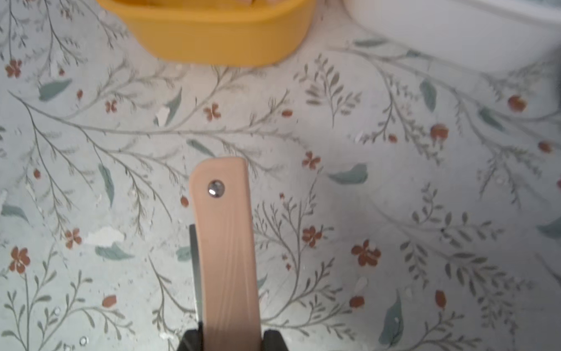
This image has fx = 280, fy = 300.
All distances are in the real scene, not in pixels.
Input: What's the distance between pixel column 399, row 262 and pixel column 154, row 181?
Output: 18.0 centimetres
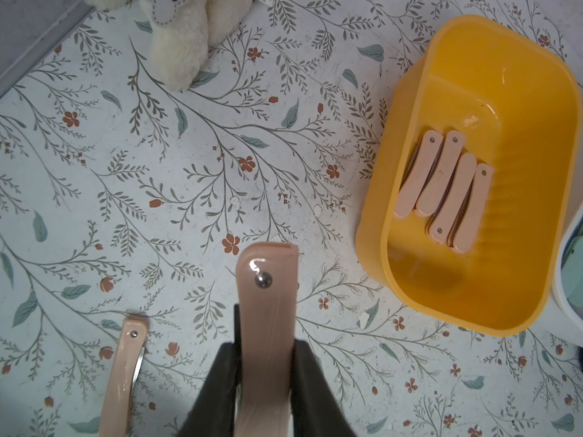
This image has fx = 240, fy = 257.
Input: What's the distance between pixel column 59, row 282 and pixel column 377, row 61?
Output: 37.8 centimetres
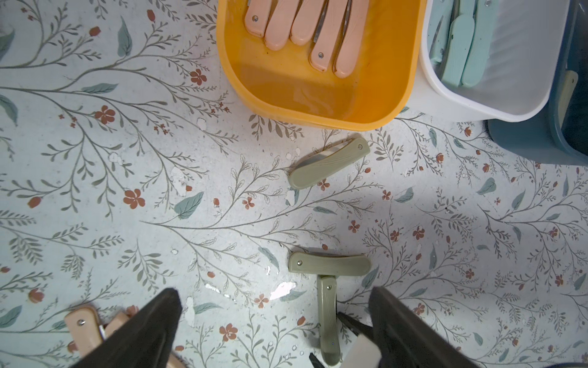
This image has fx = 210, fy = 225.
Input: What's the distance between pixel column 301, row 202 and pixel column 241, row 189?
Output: 6.6 centimetres
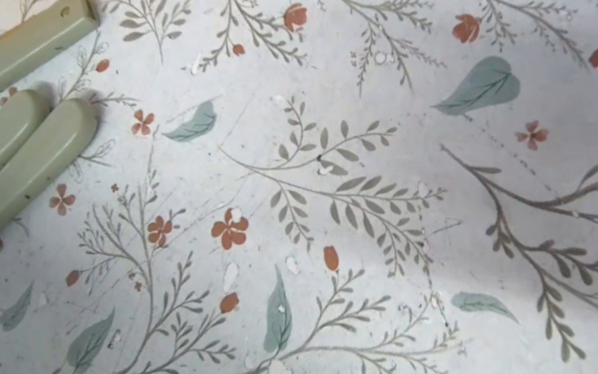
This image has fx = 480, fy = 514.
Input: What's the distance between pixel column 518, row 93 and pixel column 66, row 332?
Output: 23.0 centimetres
